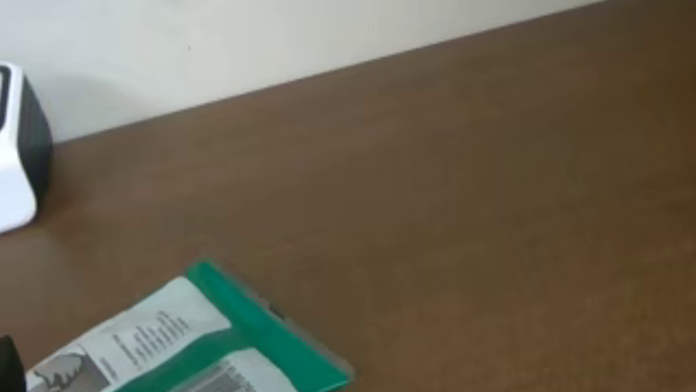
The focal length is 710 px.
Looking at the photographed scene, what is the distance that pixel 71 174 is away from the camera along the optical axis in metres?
0.583

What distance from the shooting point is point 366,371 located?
0.337 meters

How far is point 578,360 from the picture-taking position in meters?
0.313

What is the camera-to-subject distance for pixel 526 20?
2.048 ft

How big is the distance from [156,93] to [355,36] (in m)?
0.183

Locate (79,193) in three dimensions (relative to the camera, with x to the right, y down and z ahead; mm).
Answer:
(-206, -3, 550)

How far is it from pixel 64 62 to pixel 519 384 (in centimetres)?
47.1

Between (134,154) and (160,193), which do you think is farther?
(134,154)

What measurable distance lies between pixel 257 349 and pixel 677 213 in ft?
0.746

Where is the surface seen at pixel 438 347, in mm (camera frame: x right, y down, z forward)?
(43, 70, 339)

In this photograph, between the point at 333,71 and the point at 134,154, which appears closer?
the point at 134,154

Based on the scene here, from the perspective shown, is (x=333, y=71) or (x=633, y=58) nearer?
(x=633, y=58)

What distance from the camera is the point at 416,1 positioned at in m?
0.604

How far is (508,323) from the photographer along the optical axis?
13.41 inches

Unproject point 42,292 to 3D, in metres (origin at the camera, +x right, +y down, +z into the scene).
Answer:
(-0.191, 0.059, 0.452)

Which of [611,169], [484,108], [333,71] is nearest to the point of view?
[611,169]

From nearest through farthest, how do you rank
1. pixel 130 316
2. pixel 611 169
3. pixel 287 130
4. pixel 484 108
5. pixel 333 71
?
pixel 130 316
pixel 611 169
pixel 484 108
pixel 287 130
pixel 333 71

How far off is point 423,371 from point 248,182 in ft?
0.725

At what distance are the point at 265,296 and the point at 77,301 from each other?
123mm

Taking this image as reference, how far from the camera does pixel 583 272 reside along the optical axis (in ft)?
1.167

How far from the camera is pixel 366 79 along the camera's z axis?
60.1cm

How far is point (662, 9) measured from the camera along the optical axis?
1.895ft

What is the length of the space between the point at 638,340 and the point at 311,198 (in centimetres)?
22.3
